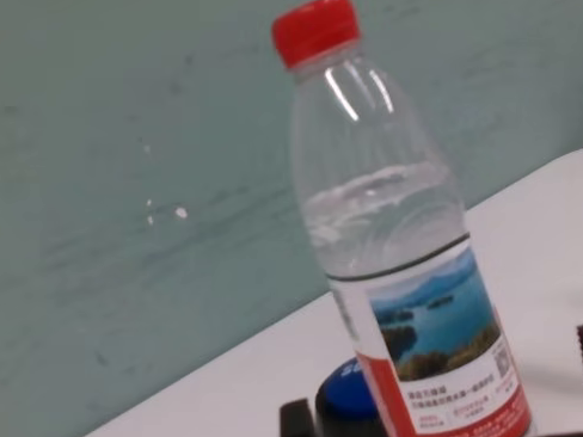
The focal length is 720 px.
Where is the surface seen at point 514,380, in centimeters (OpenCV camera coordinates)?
(9.1, 6.6, 29.4)

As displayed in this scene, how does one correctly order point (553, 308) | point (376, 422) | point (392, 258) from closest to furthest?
point (392, 258), point (376, 422), point (553, 308)

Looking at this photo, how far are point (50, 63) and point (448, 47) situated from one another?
38.3 cm

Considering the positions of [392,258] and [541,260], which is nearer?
[392,258]

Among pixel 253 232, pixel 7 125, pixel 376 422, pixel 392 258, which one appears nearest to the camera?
pixel 392 258

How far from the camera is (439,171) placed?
0.276m

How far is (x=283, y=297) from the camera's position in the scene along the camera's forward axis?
2.061 ft

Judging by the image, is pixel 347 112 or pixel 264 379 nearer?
pixel 347 112

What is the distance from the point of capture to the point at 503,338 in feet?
0.956

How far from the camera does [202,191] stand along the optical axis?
586 mm

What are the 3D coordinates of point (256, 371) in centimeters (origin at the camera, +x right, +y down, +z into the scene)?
(-2.7, 11.7, 54.0)

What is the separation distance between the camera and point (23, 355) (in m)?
0.517

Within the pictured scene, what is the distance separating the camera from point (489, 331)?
0.925 ft

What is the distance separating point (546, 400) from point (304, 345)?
0.218 m

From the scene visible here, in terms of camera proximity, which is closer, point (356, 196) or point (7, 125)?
point (356, 196)

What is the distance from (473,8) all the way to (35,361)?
1.720 ft

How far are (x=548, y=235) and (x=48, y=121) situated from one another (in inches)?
15.81

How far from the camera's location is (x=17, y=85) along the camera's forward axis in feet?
1.678

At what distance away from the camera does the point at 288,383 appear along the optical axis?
19.83 inches

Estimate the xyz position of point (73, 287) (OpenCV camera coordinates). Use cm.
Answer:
(-16.3, 5.1, 53.4)

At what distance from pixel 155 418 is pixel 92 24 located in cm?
29.3

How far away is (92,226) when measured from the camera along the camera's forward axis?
0.540 meters

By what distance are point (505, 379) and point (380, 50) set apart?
44.3 centimetres
